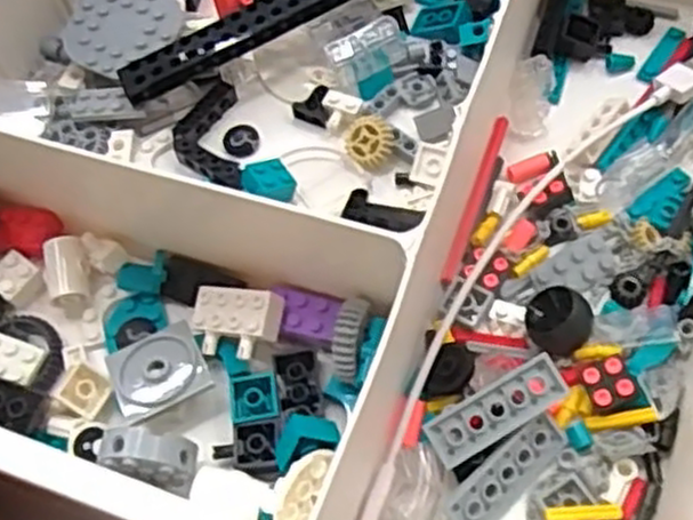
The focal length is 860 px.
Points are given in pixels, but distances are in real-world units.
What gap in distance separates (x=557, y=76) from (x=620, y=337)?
0.394 ft

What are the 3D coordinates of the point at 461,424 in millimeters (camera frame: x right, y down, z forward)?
(37, 53, 280)

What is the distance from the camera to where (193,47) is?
0.362 metres

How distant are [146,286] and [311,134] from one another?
93 millimetres

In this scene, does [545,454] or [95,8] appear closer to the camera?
[545,454]

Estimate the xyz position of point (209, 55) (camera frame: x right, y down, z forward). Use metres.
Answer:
(-0.057, -0.085, 0.354)

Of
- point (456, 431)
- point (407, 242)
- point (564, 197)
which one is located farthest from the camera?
point (564, 197)

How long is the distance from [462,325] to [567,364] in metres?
0.038

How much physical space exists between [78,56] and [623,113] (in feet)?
0.766

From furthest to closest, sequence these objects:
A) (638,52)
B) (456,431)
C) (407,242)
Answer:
(638,52) > (456,431) > (407,242)

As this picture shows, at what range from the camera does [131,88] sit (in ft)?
1.165

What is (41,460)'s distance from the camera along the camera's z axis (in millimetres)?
232

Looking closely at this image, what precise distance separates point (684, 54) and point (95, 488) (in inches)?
11.19

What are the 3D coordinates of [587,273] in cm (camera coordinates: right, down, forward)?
(8.8, 0.5, 31.5)

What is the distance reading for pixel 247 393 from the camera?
299 mm

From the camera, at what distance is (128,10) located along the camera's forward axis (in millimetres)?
379

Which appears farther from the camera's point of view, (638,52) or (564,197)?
(638,52)

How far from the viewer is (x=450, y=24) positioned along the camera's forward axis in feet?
1.227

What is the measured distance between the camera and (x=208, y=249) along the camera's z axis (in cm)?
32.2

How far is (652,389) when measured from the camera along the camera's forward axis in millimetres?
285

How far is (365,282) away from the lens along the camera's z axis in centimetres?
29.1

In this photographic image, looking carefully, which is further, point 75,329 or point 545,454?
point 75,329

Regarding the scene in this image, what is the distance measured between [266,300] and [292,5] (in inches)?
5.29
